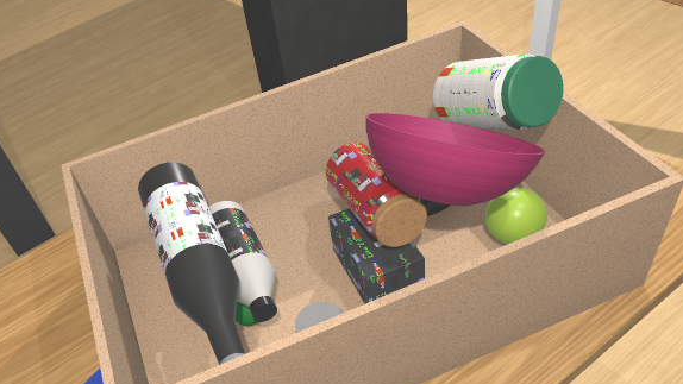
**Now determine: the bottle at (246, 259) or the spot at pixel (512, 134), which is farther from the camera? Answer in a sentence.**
The spot at pixel (512, 134) is more distant.

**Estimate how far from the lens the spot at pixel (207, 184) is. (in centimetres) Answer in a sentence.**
The spot at pixel (207, 184) sits about 90.0 cm away.

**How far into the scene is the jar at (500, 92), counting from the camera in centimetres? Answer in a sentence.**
The camera is 71.3 cm from the jar at (500, 92).

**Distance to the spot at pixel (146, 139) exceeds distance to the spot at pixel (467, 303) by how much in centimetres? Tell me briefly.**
by 17.6 cm

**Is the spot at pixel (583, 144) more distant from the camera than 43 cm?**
Yes.

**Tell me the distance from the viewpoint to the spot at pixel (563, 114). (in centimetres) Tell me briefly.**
Approximately 78.9 cm.

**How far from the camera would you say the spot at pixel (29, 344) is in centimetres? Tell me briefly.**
79.0 cm, roughly.

